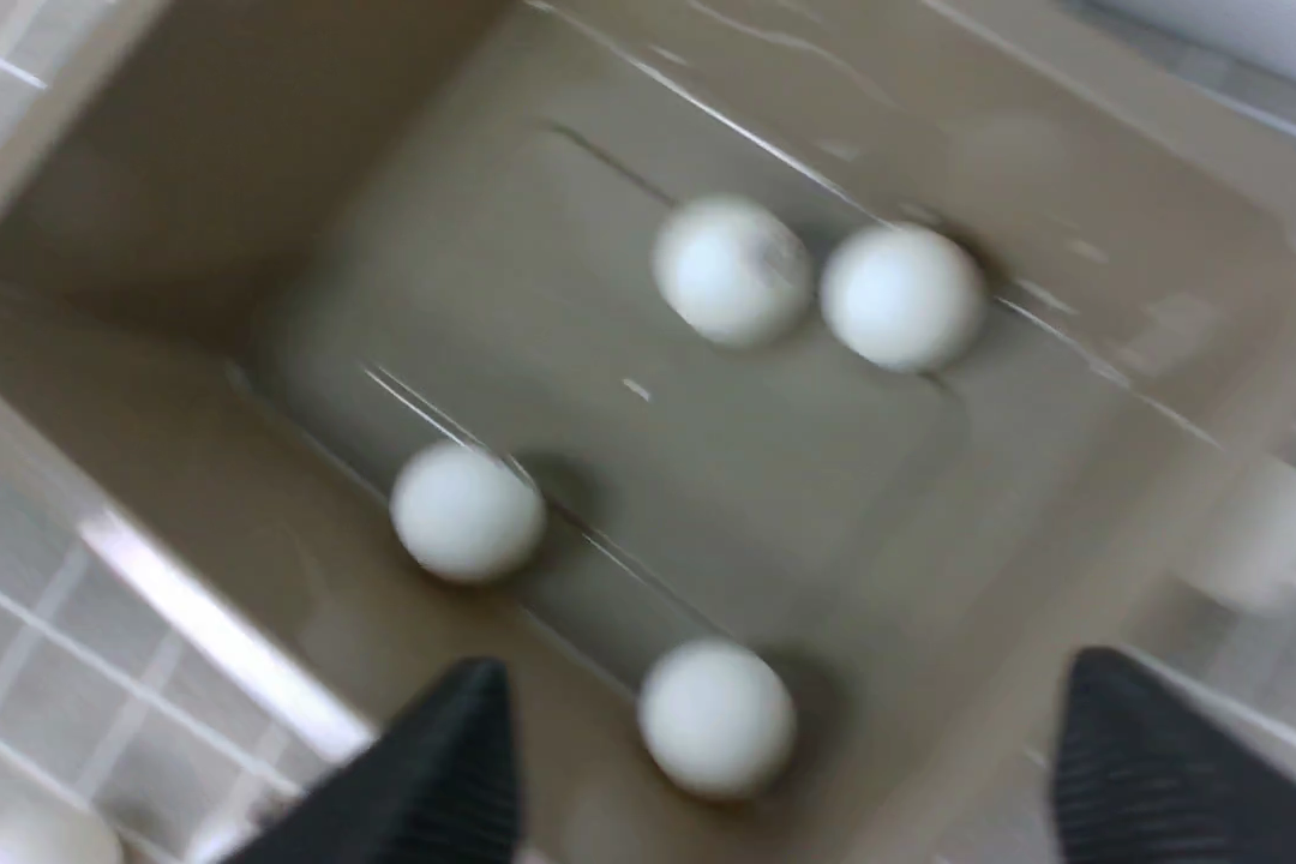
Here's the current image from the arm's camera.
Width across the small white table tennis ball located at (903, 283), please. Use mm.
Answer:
47
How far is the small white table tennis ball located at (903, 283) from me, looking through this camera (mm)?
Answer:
298
